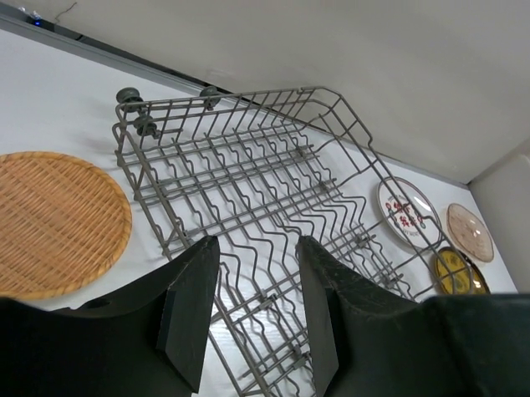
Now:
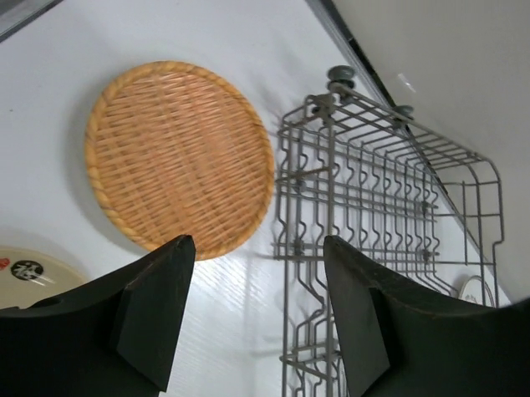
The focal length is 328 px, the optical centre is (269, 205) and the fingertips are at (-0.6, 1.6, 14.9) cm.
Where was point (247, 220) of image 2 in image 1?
[116, 238]
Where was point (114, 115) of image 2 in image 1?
out of view
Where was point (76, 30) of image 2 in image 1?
out of view
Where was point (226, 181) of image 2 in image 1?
[85, 221]
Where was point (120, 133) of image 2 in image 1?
out of view
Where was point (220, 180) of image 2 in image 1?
[79, 223]
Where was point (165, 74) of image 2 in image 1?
out of view
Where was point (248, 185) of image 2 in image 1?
[106, 213]
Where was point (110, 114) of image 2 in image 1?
out of view
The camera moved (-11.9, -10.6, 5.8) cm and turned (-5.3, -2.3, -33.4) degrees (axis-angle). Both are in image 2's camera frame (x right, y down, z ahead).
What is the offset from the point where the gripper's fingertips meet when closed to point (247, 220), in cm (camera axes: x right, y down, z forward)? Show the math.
Match in image 1: (116, 238)
Lens distortion: small
With the camera's turn undone = (116, 238) rotated by (5.3, 2.3, 33.4) degrees = (146, 124)
Disparity in x = 146 - 247 = -101 px
Pixels from centre = 146 - 269 = -123 px
Depth = (focal length · move right - pixels from centre · move ahead) / disparity = (328 · (-11.9) - (-123) · 5.8) / (-101) = (-3903.2 - (-713.4)) / (-101) = -3189.8 / (-101) = 31.6 cm
Right of the camera = (x - centre x) · depth / focal length = (247 - 269) · 31.6 / 328 = -2.1 cm
Down from the camera = (y - centre y) · depth / focal length = (220 - 205) · 31.6 / 328 = 1.4 cm
Offset = (right, down, depth) - fingertips = (-2.1, 1.4, 31.6) - (-0.6, 1.6, 14.9) = (-1.5, -0.2, 16.7) cm
Between the fingers? no
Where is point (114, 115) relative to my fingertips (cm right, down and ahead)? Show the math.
Match in image 1: out of view, so can't triangulate
Depth by eye ≈ 25.0 cm
Right of the camera ≈ -12.0 cm
Down from the camera ≈ -6.9 cm
Offset = (right, down, depth) - fingertips = (-12.0, -6.9, 25.0) - (-0.6, 1.6, 14.9) = (-11.4, -8.5, 10.1) cm
Between the fingers? no
